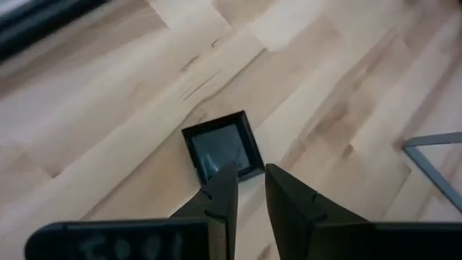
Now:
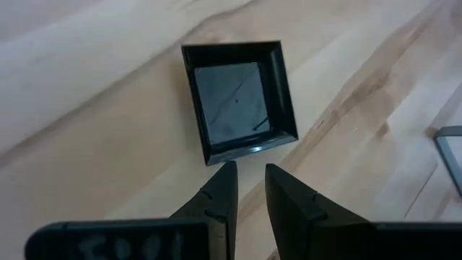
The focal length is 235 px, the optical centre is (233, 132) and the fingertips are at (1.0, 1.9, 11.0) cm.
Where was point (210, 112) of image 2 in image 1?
[205, 162]
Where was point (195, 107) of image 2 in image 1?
[194, 162]
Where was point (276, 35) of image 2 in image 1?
[244, 104]
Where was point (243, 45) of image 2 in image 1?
[220, 118]
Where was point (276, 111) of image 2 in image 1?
[251, 153]
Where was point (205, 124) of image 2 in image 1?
[203, 170]
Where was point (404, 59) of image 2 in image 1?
[361, 91]
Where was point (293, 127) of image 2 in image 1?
[261, 163]
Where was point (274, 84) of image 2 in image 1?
[247, 136]
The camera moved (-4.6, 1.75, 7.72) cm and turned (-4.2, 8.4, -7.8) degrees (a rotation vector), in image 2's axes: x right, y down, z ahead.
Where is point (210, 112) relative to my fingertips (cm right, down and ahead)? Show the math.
Match in image 1: (205, 162)
Lens distortion: small
Without the rotation = (205, 162) rotated by (4.2, -8.4, 7.8) degrees = (167, 139)
Disparity in x = 167 - 210 = -43 px
Pixels from centre = 167 - 233 = -66 px
Depth = (focal length * move right - pixels from centre * move ahead) / disparity = (235 * (-4.6) - (-66) * 7.72) / (-43) = (-1081 - (-509.52)) / (-43) = -571.48 / (-43) = 13.3 cm
Right of the camera = (x - centre x) * depth / focal length = (210 - 233) * 13.3 / 235 = -1.3 cm
Down from the camera = (y - centre y) * depth / focal length = (112 - 132) * 13.3 / 235 = -1.1 cm
Offset = (right, down, depth) - fingertips = (-1.3, -1.1, 13.3) - (1.0, 1.9, 11.0) = (-2.3, -3.0, 2.3) cm
If I closed now, would that point be between the fingertips? no
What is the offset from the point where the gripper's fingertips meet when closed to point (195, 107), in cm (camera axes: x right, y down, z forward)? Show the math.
Match in image 1: (194, 162)
Lens distortion: small
Without the rotation = (194, 162) rotated by (4.2, -8.4, 7.8) degrees = (155, 137)
Disparity in x = 155 - 195 = -40 px
Pixels from centre = 155 - 233 = -78 px
Depth = (focal length * move right - pixels from centre * move ahead) / disparity = (235 * (-4.6) - (-78) * 7.72) / (-40) = (-1081 - (-602.16)) / (-40) = -478.84 / (-40) = 12.0 cm
Right of the camera = (x - centre x) * depth / focal length = (195 - 233) * 12.0 / 235 = -1.9 cm
Down from the camera = (y - centre y) * depth / focal length = (107 - 132) * 12.0 / 235 = -1.3 cm
Offset = (right, down, depth) - fingertips = (-1.9, -1.3, 12.0) - (1.0, 1.9, 11.0) = (-2.9, -3.2, 1.0) cm
If I closed now, would that point be between the fingertips? no
